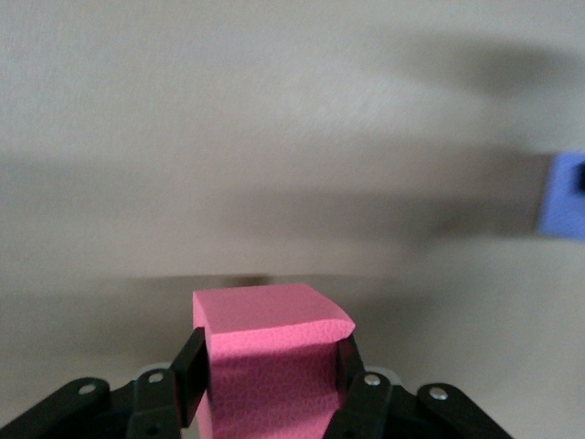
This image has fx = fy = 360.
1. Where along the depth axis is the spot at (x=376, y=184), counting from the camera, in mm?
Measured from the camera, the spot at (x=376, y=184) is 223 mm away.
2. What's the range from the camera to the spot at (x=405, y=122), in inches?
Looking through the camera, the spot at (x=405, y=122) is about 8.6 in away.
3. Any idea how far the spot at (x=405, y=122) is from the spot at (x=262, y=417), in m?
The distance separating the spot at (x=405, y=122) and the spot at (x=262, y=417) is roughly 0.180 m.
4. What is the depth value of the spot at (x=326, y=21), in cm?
The estimated depth of the spot at (x=326, y=21) from the camera is 19.5 cm.
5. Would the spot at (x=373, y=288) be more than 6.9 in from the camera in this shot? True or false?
true
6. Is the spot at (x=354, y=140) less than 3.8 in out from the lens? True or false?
false
